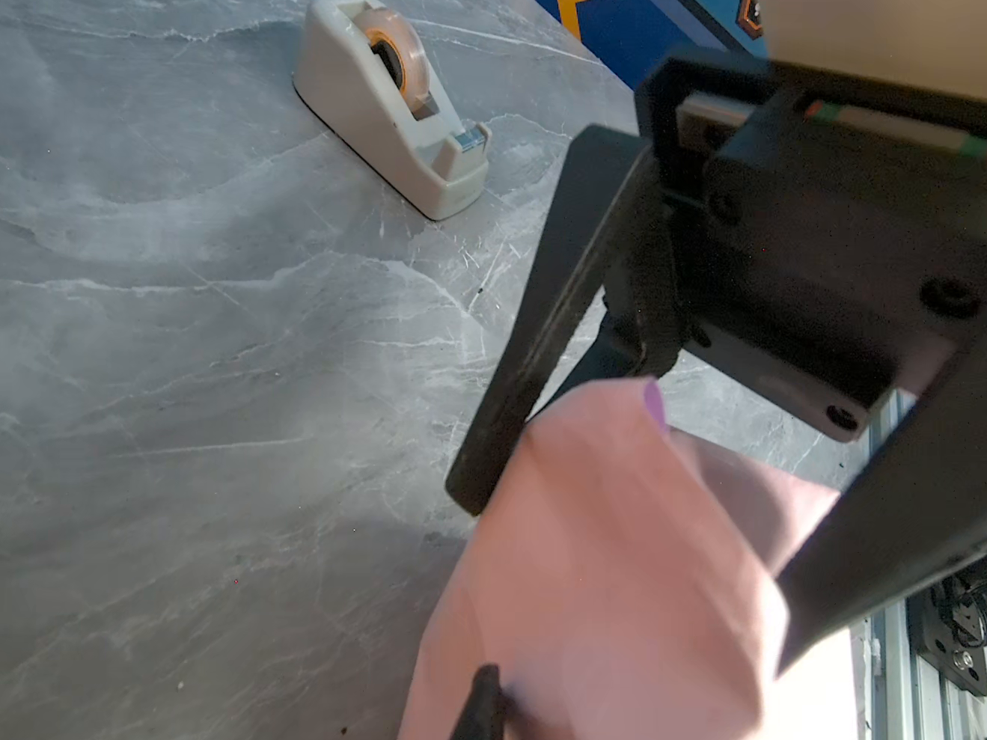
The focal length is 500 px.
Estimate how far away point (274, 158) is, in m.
0.274
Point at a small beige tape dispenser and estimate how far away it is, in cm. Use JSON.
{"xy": [365, 79], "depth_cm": 27.4}
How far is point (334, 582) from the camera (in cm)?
20.0
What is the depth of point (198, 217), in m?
0.239
